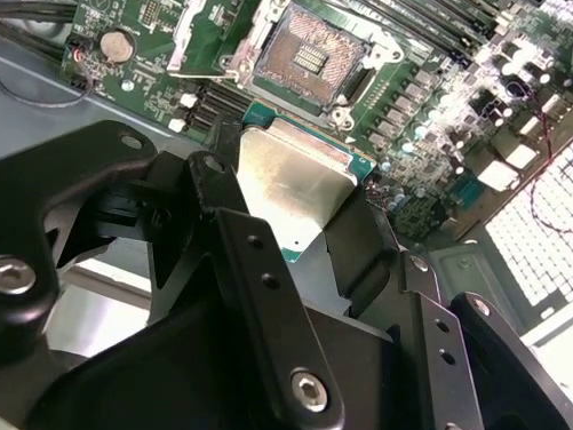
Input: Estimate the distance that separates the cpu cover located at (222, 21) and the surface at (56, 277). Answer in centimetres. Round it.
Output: 25 cm.
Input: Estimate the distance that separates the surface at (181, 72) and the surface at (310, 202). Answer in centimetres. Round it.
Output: 18 cm.
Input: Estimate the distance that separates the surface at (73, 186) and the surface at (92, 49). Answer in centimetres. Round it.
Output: 24 cm.
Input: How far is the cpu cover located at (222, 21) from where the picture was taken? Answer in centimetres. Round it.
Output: 27 cm.
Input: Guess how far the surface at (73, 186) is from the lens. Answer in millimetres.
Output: 82 mm.
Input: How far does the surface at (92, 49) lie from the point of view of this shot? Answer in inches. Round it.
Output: 11 in.
